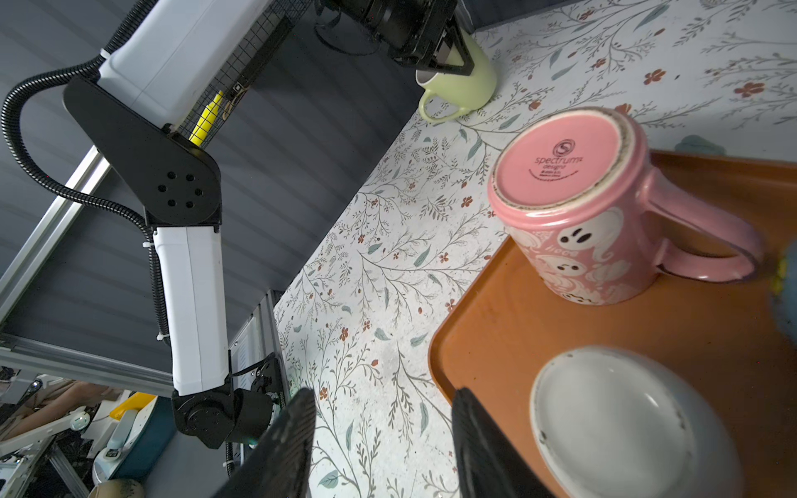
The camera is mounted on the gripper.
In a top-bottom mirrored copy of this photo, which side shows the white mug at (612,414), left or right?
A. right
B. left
A
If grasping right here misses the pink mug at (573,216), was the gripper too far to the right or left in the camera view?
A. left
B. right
A
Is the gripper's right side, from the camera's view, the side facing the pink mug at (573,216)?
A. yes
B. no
A
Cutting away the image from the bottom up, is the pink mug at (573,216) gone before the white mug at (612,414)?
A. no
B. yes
A
